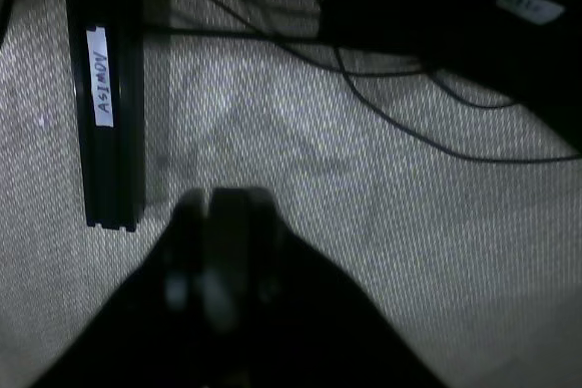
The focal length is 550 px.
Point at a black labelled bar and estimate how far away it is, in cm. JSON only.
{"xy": [106, 88], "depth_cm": 55.7}
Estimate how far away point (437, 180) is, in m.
0.644
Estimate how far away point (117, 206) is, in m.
0.649
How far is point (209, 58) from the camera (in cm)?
57.4
